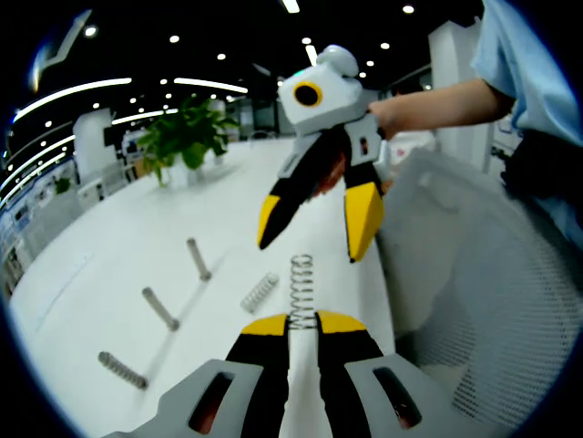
The surface at 292,96 sits 148 mm from the camera.
The camera sees the surface at 321,88 at a depth of 136 mm.
The distance separating the surface at 432,250 and the surface at 422,359 is roughly 123 mm.
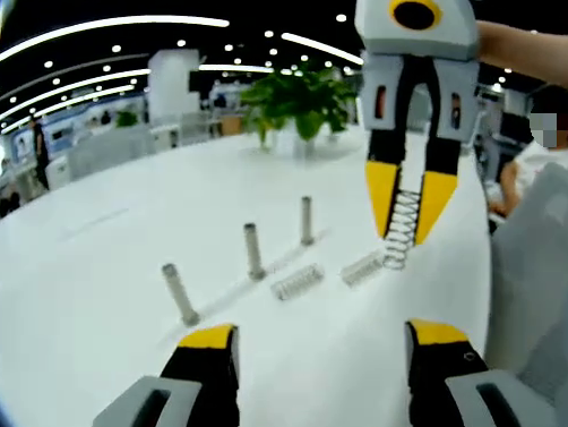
The surface at 479,196 sits 411 mm from the camera.
The camera sees the surface at 353,95 at a depth of 622 mm.
The distance separating the surface at 387,197 and the surface at 353,95 is roughly 608 mm.
